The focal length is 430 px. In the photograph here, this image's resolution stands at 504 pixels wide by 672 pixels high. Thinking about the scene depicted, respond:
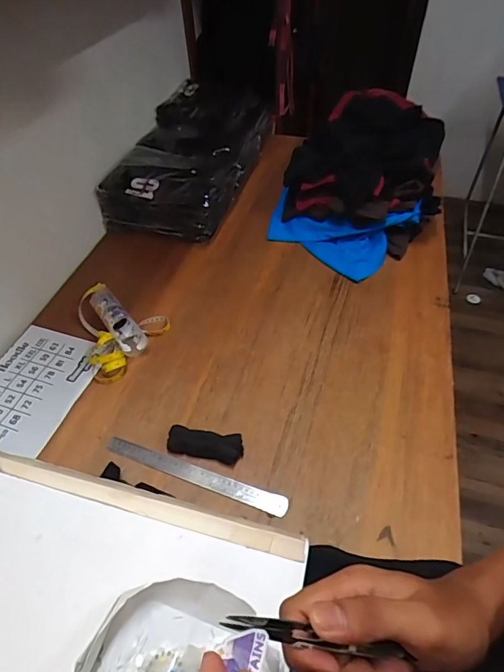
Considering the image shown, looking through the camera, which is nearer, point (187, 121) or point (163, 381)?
point (163, 381)

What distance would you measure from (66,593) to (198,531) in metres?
0.152

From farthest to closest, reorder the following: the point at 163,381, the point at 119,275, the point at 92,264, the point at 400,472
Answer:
the point at 92,264, the point at 119,275, the point at 163,381, the point at 400,472

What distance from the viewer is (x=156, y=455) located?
750 millimetres

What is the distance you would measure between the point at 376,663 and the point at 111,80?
4.549ft

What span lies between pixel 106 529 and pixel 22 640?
0.124 metres

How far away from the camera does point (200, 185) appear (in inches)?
42.18

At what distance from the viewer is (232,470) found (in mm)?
728

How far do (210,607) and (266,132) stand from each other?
1376 mm

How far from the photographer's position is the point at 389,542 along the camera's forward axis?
66.1 centimetres

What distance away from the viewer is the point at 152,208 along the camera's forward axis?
1.084 metres

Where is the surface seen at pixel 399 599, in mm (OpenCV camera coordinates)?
(84, 149, 245)

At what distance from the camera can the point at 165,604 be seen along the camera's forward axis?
0.449 metres

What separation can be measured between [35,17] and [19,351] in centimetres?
81.4

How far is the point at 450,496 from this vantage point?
2.306 feet

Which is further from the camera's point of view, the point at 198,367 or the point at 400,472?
the point at 198,367

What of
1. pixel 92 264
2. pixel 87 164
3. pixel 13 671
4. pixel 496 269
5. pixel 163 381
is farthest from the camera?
pixel 496 269

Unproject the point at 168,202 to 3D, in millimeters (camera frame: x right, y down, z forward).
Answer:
(-204, -328, 1061)

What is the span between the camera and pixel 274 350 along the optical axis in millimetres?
915

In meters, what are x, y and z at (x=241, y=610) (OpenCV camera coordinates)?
(-0.010, 0.271, 0.427)

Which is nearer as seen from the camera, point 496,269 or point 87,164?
point 87,164

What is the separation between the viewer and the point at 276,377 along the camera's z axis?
0.867 m

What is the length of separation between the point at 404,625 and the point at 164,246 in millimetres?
1056
